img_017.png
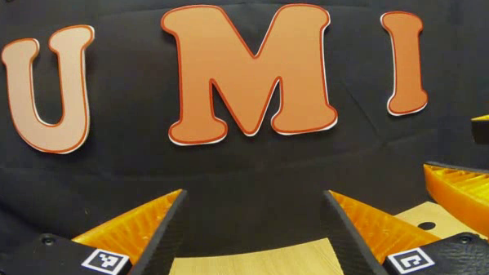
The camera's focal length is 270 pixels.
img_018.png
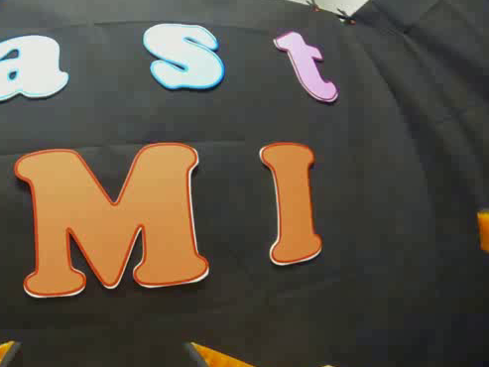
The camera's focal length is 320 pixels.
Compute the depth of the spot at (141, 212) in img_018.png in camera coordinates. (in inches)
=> From the look of it, the spot at (141, 212) in img_018.png is 24.7 inches from the camera.
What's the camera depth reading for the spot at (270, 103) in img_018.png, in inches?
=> The depth of the spot at (270, 103) in img_018.png is 34.1 inches.
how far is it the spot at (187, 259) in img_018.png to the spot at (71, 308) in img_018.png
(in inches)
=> A straight line from the spot at (187, 259) in img_018.png to the spot at (71, 308) in img_018.png would be 10.9 inches long.
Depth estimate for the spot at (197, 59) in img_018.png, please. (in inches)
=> From the lens, the spot at (197, 59) in img_018.png is about 30.9 inches away.
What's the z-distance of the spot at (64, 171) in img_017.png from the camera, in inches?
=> The distance from the camera to the spot at (64, 171) in img_017.png comes out to 20.6 inches.
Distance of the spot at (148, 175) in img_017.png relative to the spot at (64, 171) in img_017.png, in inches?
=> The vector from the spot at (64, 171) in img_017.png to the spot at (148, 175) in img_017.png has a length of 8.7 inches.
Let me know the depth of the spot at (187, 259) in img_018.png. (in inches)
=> In camera coordinates, the spot at (187, 259) in img_018.png has a depth of 26.0 inches.
